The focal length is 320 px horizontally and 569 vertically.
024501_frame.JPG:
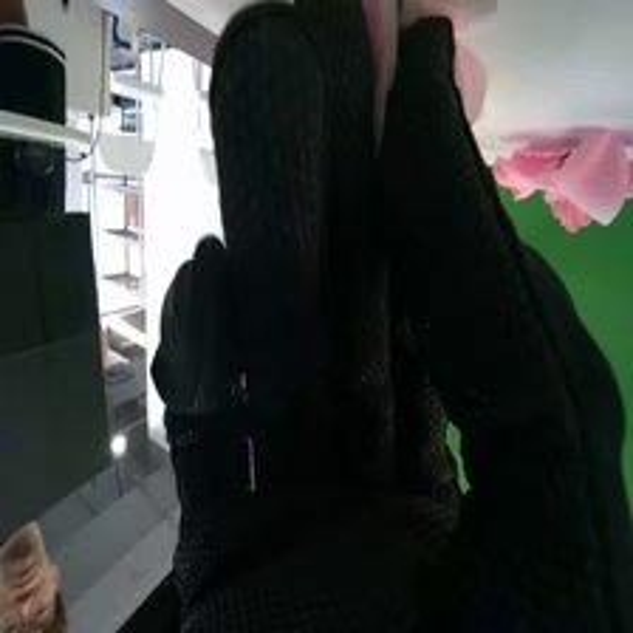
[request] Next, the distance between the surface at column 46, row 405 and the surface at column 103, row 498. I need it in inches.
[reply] That's roughly 112.6in.
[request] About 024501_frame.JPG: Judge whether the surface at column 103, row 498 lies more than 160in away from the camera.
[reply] Nope
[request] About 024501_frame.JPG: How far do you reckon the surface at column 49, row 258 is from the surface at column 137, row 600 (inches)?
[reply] Straight line: 88.0in.
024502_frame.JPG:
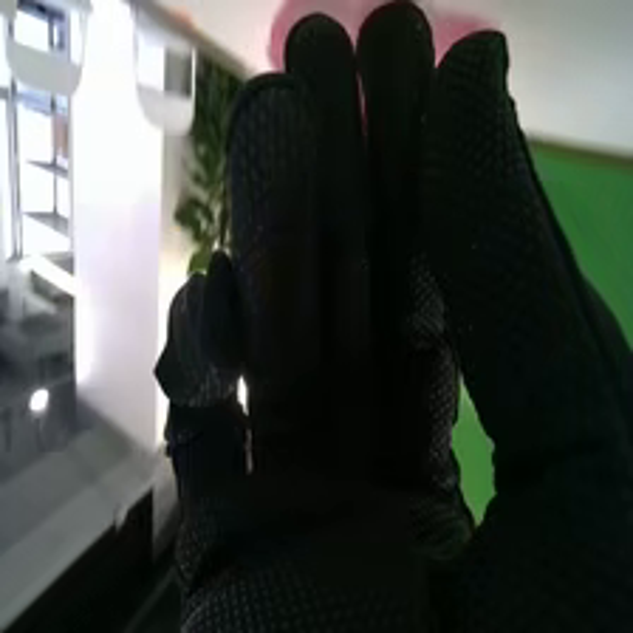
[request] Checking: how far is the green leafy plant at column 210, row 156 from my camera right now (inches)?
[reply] Depth: 97.2in.
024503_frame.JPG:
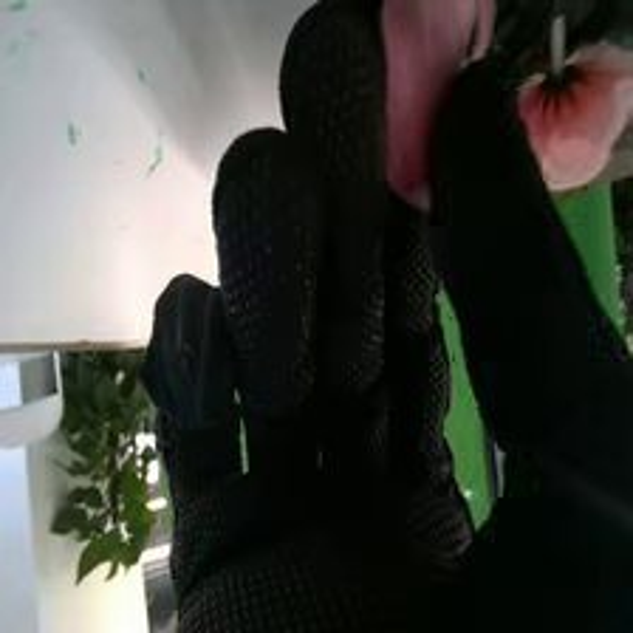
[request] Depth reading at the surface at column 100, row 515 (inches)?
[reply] The camera is 91.3in from the surface at column 100, row 515.
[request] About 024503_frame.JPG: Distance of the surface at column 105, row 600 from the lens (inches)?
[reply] Approximately 95.2in.
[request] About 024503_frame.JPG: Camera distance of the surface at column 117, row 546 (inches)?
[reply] Roughly 92.5in from the viewpoint.
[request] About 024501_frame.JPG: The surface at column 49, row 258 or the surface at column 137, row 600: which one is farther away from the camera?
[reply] I think the surface at column 137, row 600.
